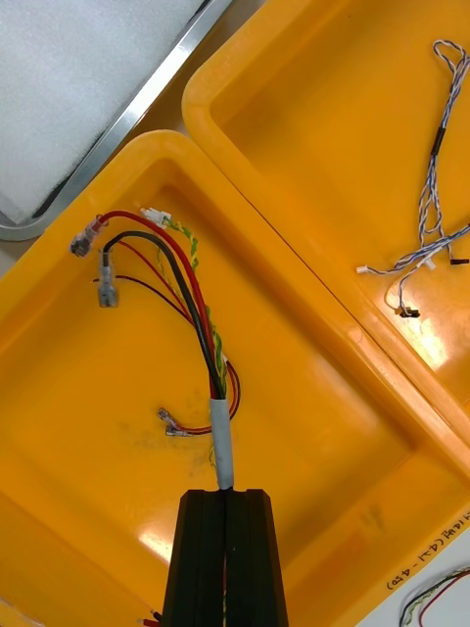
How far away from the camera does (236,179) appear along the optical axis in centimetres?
21.6

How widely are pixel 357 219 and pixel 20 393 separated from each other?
0.287 m

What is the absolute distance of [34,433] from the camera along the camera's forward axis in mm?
295

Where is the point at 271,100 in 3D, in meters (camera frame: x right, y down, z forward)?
(0.032, -0.150, 0.271)

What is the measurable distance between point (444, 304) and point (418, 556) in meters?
0.191

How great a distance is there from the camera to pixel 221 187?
0.216 meters

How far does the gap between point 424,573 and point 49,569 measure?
0.332 meters

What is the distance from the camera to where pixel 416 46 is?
10.79 inches

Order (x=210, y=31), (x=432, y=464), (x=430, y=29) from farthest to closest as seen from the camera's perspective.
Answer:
1. (x=432, y=464)
2. (x=430, y=29)
3. (x=210, y=31)

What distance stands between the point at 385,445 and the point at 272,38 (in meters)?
0.310

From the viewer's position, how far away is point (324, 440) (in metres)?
0.323

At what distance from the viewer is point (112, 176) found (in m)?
0.209

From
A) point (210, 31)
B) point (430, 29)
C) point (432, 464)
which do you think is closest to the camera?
point (210, 31)

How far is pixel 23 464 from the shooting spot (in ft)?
0.980

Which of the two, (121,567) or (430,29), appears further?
(121,567)

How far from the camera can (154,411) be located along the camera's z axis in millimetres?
302

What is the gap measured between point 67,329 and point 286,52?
0.815 feet

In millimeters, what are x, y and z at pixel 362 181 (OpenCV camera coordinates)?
(102, -98, 288)

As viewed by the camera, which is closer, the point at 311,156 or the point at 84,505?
the point at 311,156

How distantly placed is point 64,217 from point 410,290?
0.256 m

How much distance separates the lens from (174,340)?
294mm

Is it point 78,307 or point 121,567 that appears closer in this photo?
point 78,307

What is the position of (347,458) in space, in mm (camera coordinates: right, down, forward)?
(103, 124, 328)
